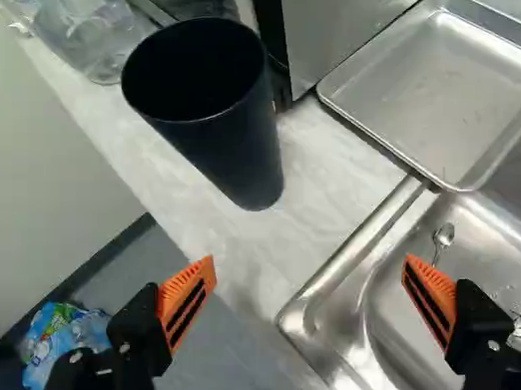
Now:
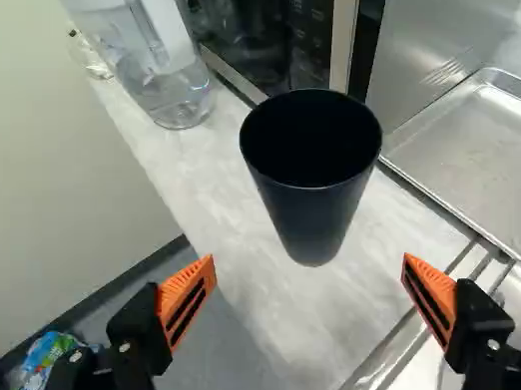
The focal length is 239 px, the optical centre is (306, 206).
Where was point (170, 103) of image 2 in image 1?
[99, 54]
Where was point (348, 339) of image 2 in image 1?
[290, 270]
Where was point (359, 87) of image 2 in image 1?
[271, 16]
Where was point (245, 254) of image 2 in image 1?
[192, 205]
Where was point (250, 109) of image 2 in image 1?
hidden
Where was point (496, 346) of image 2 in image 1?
on the gripper
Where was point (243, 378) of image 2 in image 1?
[238, 322]
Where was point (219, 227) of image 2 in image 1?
[165, 182]
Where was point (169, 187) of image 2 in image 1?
[111, 146]
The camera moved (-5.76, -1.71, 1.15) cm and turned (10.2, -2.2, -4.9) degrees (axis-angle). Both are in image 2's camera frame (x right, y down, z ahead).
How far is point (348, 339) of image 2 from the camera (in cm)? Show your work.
Match in image 1: (290, 270)
Lens distortion: small
Without the rotation = (290, 270) rotated by (-10.2, 2.2, 4.9) degrees = (291, 317)
Shift in x = 291 - 348 = -57 px
Pixels from centre = 291 - 306 = -15 px
Depth = (focal length * move right - pixels from centre * move ahead) / shift = (239 * (-5.76) - (-15) * 1.15) / (-57) = (-1376.64 - (-17.25)) / (-57) = -1359.39 / (-57) = 23.8 cm
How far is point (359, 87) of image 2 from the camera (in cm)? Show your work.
Match in image 1: (271, 16)
Lens distortion: small
Without the rotation = (271, 16) rotated by (-10.2, 2.2, 4.9) degrees = (296, 76)
Shift in x = 296 - 359 = -63 px
Pixels from centre = 296 - 306 = -10 px
Depth = (focal length * move right - pixels from centre * move ahead) / shift = (239 * (-5.76) - (-10) * 1.15) / (-63) = (-1376.64 - (-11.5)) / (-63) = -1365.14 / (-63) = 21.7 cm
